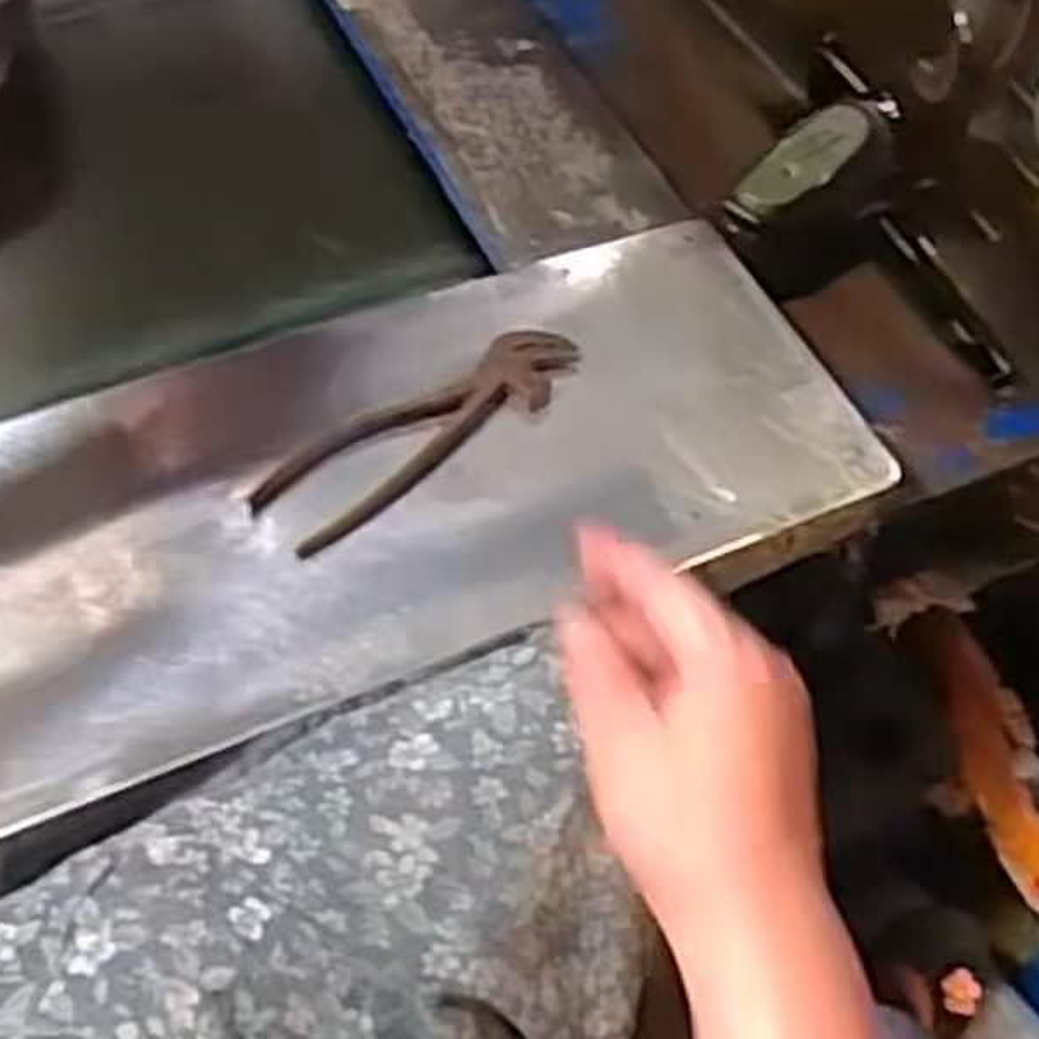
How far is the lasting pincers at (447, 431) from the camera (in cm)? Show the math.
Edges: (254, 519), (545, 330)
Physical span ≈ 18.8 cm
Apparent span = sqrt((545 - 254)^2 + (519 - 330)^2) = 347 px
Focal length ≈ 1390 px
Depth = focal length * physical span / apparent span = 1390 * 18.8 / 347 = 75.3 cm
